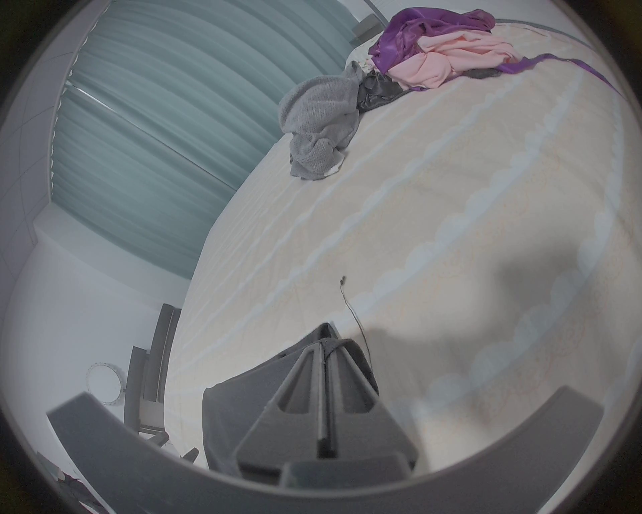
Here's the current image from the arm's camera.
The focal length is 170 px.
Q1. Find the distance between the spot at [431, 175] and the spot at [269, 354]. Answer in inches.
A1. 9.2

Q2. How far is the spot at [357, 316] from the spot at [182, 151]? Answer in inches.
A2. 69.2

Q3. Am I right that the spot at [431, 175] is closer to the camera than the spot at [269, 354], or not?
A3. Yep.

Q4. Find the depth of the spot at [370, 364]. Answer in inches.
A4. 4.0

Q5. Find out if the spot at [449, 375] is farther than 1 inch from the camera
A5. Yep.

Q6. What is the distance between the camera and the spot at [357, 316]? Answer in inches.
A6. 4.8

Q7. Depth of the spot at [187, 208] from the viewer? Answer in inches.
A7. 56.4

